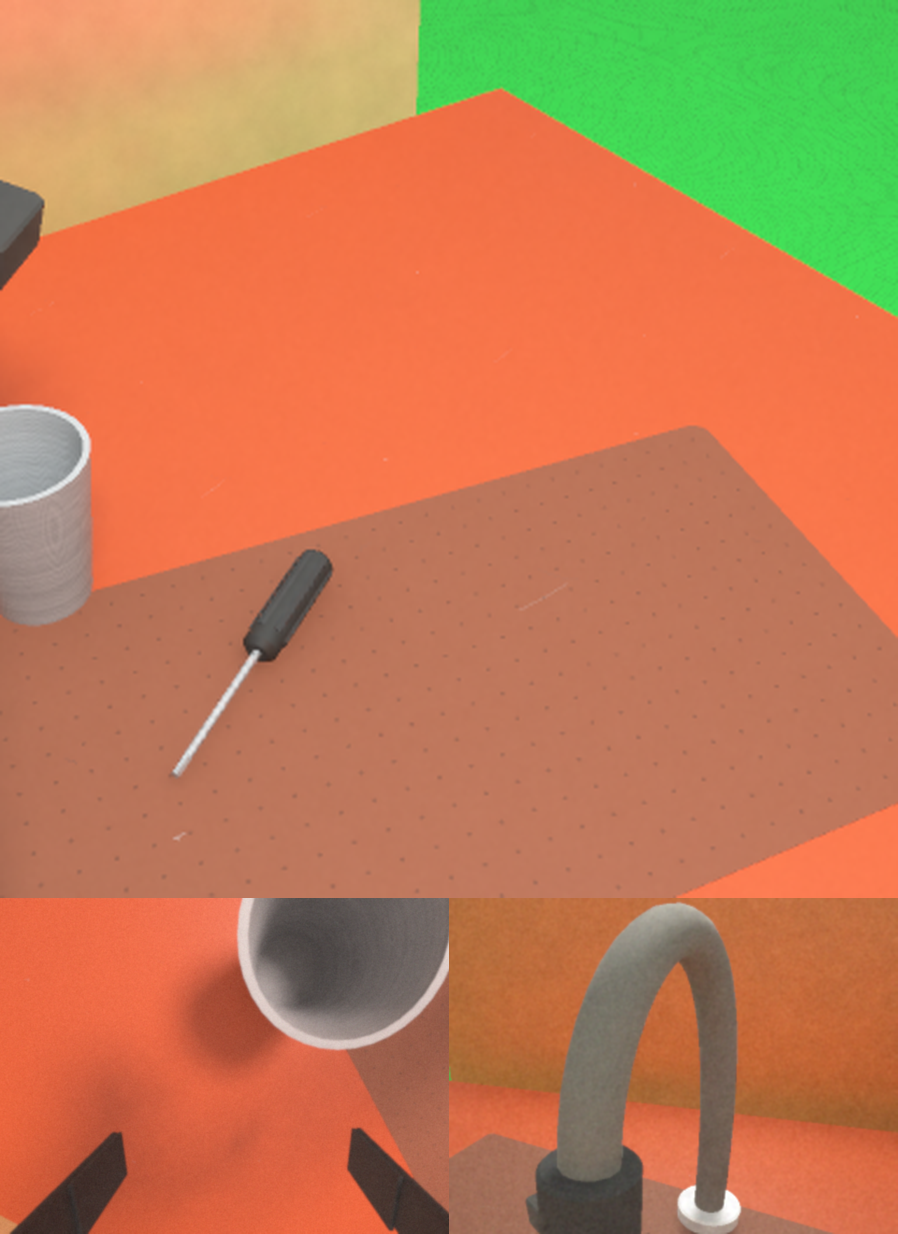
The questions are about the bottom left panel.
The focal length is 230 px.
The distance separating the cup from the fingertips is 0.105 m.
